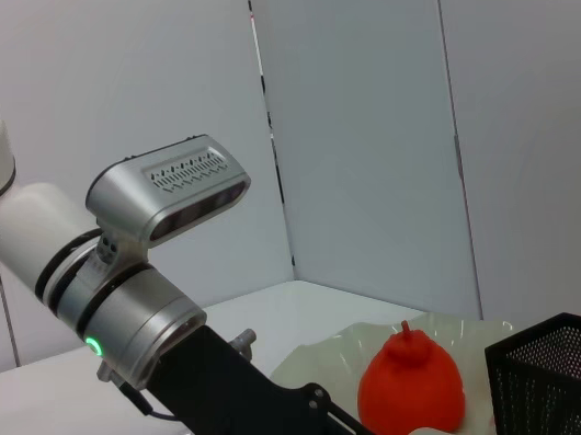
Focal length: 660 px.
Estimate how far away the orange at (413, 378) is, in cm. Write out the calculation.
True size ≈ 7.9 cm
Edge pixels: (362, 378), (460, 378)
Size in pixels = 460 - 362 = 98 px
Depth = focal length · true size / size in pixels = 660 · 7.9 / 98 = 53.2 cm
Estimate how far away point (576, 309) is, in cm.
62.1
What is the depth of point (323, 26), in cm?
84.9
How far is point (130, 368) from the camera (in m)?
0.401
